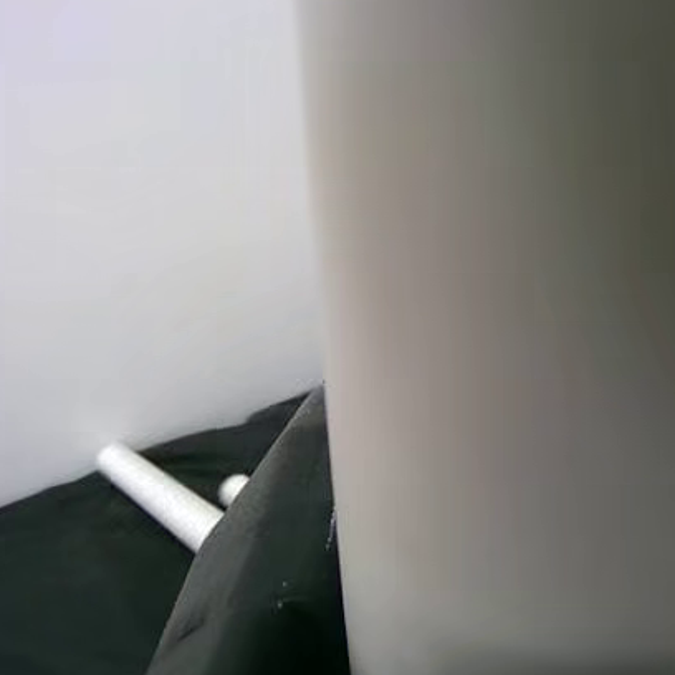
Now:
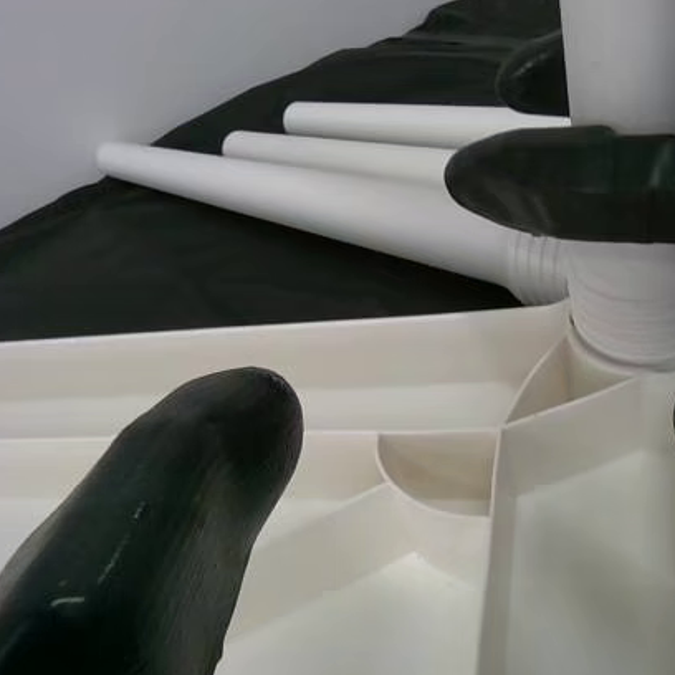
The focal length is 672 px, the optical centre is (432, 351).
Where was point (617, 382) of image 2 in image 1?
out of view
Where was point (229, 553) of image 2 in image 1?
on the gripper
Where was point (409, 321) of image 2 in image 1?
out of view
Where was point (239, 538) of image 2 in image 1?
on the gripper
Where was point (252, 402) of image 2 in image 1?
on the gripper
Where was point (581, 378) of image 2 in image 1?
out of view
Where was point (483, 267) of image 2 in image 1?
out of view
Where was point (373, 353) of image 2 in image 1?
out of view
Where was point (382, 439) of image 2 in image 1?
out of view
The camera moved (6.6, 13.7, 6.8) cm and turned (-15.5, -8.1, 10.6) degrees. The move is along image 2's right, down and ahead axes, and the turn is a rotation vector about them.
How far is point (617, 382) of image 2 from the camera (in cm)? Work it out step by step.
Match in image 1: out of view, so can't triangulate
Estimated depth ≈ 20.9 cm
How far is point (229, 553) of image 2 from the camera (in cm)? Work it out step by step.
Match in image 1: it moves with the camera, so can't triangulate
Estimated depth ≈ 7.7 cm
